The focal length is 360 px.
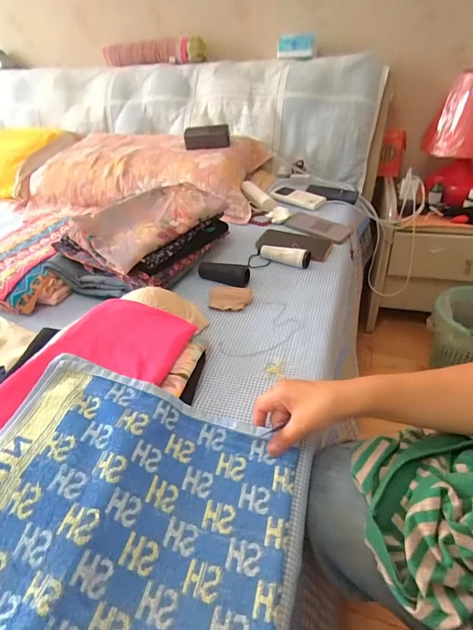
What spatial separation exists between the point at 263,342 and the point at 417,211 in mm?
801

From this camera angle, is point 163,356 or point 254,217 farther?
point 254,217

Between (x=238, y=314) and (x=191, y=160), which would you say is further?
(x=191, y=160)

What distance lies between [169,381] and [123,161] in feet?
2.50

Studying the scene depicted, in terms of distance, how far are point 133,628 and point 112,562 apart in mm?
55

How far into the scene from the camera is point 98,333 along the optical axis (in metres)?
0.53

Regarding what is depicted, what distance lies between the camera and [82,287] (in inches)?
27.81

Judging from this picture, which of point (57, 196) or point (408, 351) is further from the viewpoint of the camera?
point (408, 351)

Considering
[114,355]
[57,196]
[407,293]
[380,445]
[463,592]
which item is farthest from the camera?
[407,293]

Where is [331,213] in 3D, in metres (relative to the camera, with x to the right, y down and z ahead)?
(0.256, -0.273, 0.982)

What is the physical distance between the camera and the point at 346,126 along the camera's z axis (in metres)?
1.11

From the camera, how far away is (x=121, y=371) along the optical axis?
49.3 centimetres

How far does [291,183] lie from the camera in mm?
1088

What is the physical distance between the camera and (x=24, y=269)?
68.3cm

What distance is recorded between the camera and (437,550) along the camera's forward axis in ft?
1.08

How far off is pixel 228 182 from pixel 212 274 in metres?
0.33

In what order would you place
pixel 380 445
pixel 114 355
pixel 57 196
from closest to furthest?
pixel 380 445 < pixel 114 355 < pixel 57 196

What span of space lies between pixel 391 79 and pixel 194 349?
108.7 centimetres

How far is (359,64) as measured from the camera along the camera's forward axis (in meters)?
1.04

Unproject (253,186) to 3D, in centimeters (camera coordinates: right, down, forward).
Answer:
(4.9, -36.9, 104.8)

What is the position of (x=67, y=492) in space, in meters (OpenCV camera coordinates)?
(-0.170, 0.179, 0.367)

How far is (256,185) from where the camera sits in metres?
1.06

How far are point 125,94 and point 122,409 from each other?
1.21 metres
